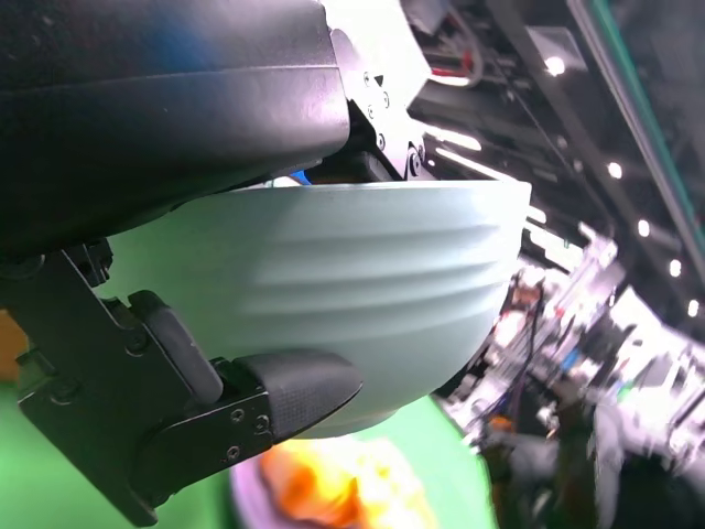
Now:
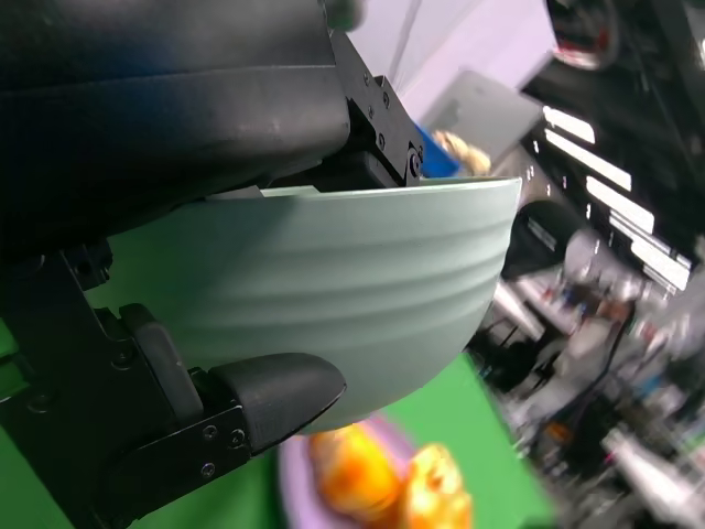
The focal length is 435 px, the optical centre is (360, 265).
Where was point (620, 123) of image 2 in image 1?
[498, 130]
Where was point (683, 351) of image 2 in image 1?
[592, 319]
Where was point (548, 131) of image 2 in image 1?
[438, 146]
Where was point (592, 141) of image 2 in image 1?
[478, 149]
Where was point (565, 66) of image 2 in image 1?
[440, 85]
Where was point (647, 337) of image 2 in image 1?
[558, 314]
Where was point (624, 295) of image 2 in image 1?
[532, 279]
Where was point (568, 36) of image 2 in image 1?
[438, 60]
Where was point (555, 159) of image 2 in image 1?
[450, 169]
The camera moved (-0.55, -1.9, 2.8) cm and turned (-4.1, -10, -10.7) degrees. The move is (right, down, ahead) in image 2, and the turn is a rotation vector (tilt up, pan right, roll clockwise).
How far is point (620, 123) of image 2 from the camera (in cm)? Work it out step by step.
Match in image 1: (498, 130)
Lens distortion: small
With the camera's turn undone = (498, 130) rotated by (4.1, 10, 10.7) degrees = (621, 121)
Disparity in y = 121 - 123 = -2 px, too small to triangulate
Depth: about 419.0 cm
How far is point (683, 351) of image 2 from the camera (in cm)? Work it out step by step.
Match in image 1: (592, 319)
Lens distortion: small
With the camera's turn undone = (592, 319) rotated by (4.1, 10, 10.7) degrees = (684, 346)
Disparity in y = 346 - 351 = -5 px, too small to triangulate
Depth: about 256.2 cm
